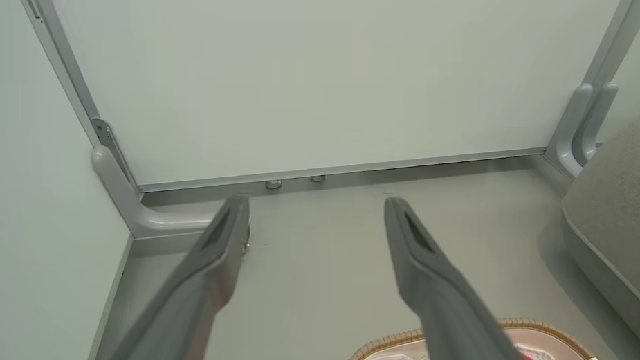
the point at (544, 31) depth value = 62 centimetres
the point at (367, 88) camera depth = 63 centimetres
depth reading for the point at (138, 15) = 49 centimetres
distance from camera to the point at (114, 48) = 51 centimetres
camera range to the point at (600, 255) = 51 centimetres
the point at (545, 136) depth value = 78 centimetres
the point at (165, 266) observed depth = 62 centimetres
direct distance the point at (600, 255)–the point at (114, 48) = 81 centimetres
